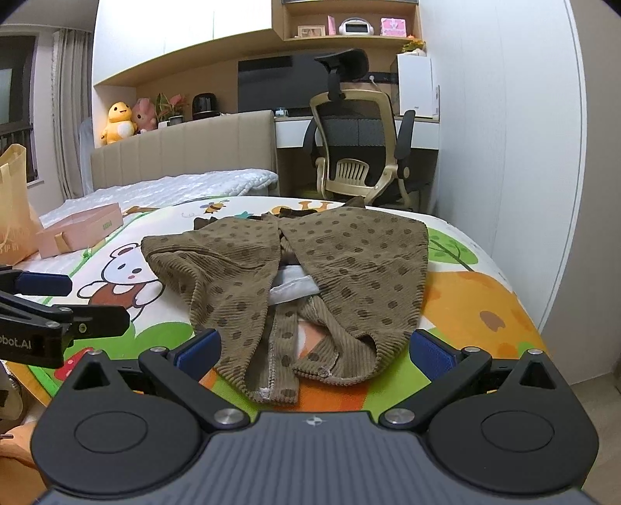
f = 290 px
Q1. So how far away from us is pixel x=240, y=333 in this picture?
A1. 0.235 m

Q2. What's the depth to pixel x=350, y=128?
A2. 1.402 m

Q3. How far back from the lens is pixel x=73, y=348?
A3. 0.219 m

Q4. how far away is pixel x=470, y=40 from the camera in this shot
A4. 0.743 m

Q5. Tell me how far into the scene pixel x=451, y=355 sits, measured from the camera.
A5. 0.091 m

